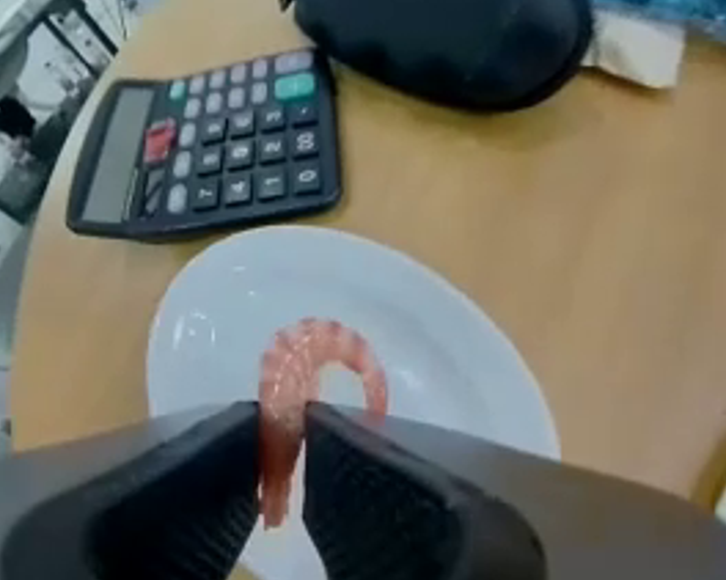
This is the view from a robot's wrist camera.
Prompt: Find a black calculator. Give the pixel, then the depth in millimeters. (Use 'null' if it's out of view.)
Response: (213, 144), 198 millimetres

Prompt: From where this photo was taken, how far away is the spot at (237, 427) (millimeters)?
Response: 103 millimetres

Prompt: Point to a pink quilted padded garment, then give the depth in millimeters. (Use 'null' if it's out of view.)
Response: null

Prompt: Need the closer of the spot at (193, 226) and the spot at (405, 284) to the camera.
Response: the spot at (405, 284)

